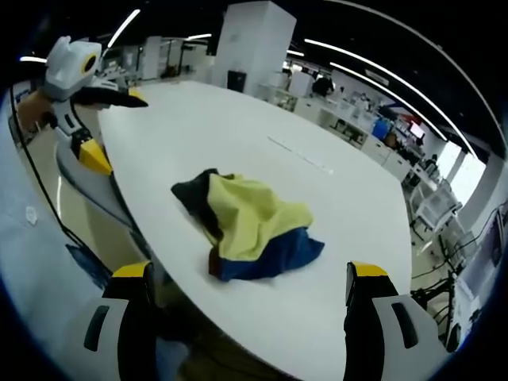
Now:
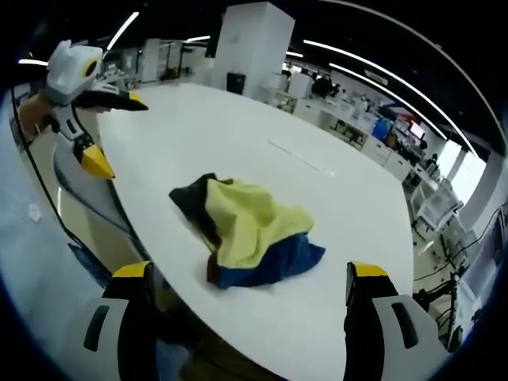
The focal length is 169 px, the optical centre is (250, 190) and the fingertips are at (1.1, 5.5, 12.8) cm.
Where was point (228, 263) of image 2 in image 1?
[229, 256]
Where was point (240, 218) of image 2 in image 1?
[241, 212]
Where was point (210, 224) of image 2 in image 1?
[212, 217]
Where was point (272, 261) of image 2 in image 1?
[273, 254]
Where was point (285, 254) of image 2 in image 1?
[285, 248]
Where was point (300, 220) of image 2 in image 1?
[300, 215]
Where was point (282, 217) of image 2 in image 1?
[283, 212]
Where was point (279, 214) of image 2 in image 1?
[279, 209]
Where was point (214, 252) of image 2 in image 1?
[216, 244]
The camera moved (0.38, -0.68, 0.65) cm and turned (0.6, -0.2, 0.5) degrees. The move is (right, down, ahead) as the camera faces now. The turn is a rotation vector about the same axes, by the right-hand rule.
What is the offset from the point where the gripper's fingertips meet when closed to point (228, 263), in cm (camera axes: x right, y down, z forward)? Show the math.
Match in image 1: (229, 256)
Lens distortion: small
With the camera's turn undone = (229, 256) rotated by (-0.6, 0.2, -0.5) degrees = (230, 258)
Disparity in y = 258 − 263 = -5 px, too small to triangulate
Estimated depth ≈ 22.3 cm
Right of the camera ≈ -3.2 cm
Down from the camera ≈ 10.4 cm
Offset = (right, down, depth) − fingertips = (-3.2, 10.4, 22.3) − (1.1, 5.5, 12.8) = (-4.3, 4.9, 9.5) cm
Between the fingers? no
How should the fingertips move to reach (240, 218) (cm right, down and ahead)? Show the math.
Match in image 1: (241, 212)
Lens distortion: small
With the camera's turn undone = (241, 212) rotated by (-0.6, 0.2, -0.5) degrees = (242, 214)
Disparity in y = 214 − 218 = -4 px, too small to triangulate
Estimated depth ≈ 27.1 cm
Right of the camera = (x − centre x) × depth / focal length = (240 − 250) × 27.1 / 169 = -1.6 cm
Down from the camera = (y − centre y) × depth / focal length = (218 − 190) × 27.1 / 169 = 4.5 cm
Offset = (right, down, depth) − fingertips = (-1.6, 4.5, 27.1) − (1.1, 5.5, 12.8) = (-2.7, -1.0, 14.3) cm
Between the fingers? no
